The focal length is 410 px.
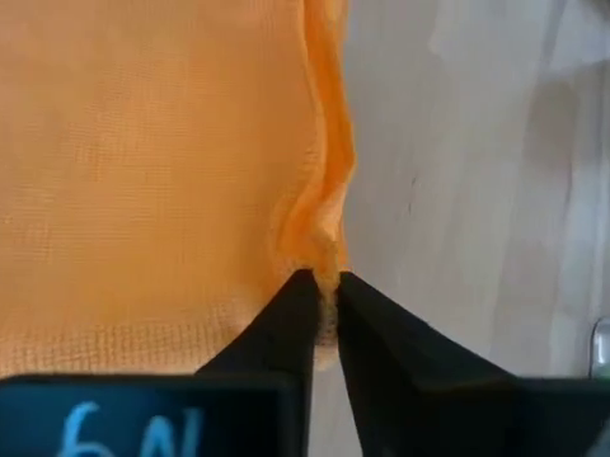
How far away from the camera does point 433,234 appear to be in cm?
22.2

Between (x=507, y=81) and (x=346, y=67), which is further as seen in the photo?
(x=507, y=81)

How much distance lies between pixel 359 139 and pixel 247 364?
167 millimetres

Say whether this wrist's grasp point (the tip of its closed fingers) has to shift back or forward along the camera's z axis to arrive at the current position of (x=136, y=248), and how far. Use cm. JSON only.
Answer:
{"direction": "forward", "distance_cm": 3.0}

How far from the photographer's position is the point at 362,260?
0.635ft

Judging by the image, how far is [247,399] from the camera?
0.119 feet

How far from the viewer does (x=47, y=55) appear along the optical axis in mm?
137

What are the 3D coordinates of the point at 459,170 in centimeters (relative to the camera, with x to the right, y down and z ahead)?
(8.9, -3.4, 24.5)

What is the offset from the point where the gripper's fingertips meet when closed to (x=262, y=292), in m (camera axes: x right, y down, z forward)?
(-0.019, 0.006, 0.048)

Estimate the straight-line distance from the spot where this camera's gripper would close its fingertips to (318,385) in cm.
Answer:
7.3

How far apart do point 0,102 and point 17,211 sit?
3.7cm

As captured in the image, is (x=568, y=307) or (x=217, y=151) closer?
(x=217, y=151)

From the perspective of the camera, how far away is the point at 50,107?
135 mm

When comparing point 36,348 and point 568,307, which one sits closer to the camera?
point 36,348

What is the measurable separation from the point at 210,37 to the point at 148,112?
0.045m

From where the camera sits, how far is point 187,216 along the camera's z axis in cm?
15.1

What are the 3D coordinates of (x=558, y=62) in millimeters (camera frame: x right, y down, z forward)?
(203, -133, 343)

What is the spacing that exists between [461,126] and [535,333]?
0.426 ft

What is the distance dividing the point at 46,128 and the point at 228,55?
0.078 m

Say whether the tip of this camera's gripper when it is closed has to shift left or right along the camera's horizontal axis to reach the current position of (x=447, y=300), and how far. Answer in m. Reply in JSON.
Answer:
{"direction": "right", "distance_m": 0.070}

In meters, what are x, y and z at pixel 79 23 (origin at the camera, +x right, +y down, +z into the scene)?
(-0.083, -0.076, 0.146)

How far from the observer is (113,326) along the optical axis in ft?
0.426

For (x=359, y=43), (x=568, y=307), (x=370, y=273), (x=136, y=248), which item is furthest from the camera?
(x=568, y=307)

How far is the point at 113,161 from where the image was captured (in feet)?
0.465

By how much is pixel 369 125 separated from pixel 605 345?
8.63 inches

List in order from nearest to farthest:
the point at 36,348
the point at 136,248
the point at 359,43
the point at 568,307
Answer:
the point at 36,348, the point at 136,248, the point at 359,43, the point at 568,307

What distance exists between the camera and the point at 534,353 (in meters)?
0.244
